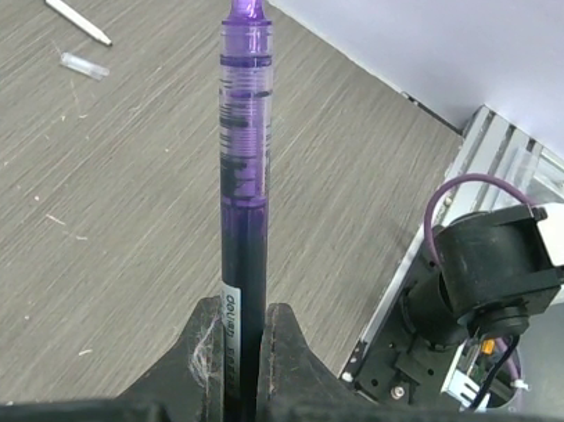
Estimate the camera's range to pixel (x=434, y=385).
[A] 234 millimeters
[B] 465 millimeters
[B] 465 millimeters
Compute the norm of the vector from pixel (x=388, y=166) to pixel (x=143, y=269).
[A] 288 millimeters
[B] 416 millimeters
[A] 288 millimeters
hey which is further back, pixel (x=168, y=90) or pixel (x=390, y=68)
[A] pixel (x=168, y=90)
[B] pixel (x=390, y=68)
[B] pixel (x=390, y=68)
